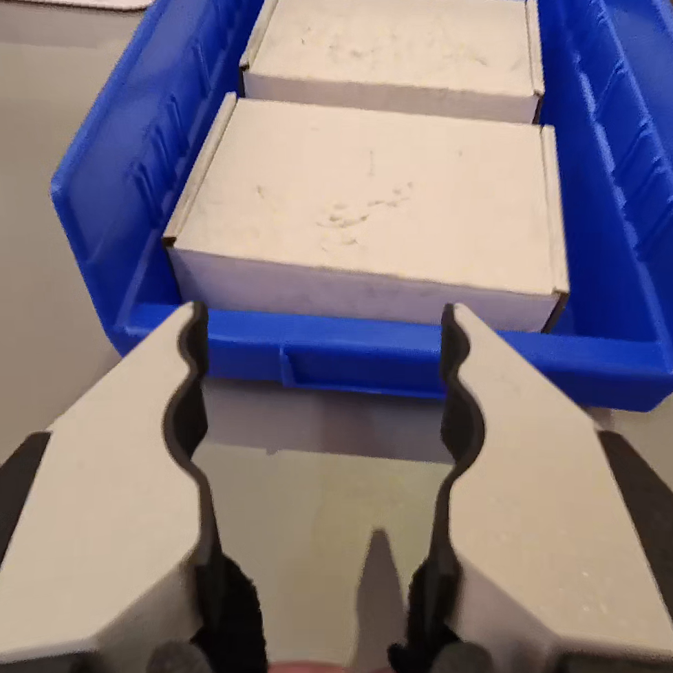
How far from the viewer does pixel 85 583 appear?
0.066 meters

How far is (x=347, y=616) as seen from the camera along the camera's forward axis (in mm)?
188

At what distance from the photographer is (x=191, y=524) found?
0.241 ft

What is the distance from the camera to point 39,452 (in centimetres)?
8.5

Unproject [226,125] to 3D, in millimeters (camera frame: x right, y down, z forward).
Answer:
(-51, -97, 264)

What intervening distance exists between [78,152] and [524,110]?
0.703ft

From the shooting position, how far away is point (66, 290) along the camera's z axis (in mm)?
274

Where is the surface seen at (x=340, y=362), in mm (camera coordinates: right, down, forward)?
(2, 10, 201)

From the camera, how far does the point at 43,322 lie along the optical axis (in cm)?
26.3

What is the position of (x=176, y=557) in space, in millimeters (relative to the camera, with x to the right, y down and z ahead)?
(-20, 28, 69)

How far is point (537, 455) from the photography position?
85 millimetres

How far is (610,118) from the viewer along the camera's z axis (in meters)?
0.265

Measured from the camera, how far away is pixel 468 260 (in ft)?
0.705
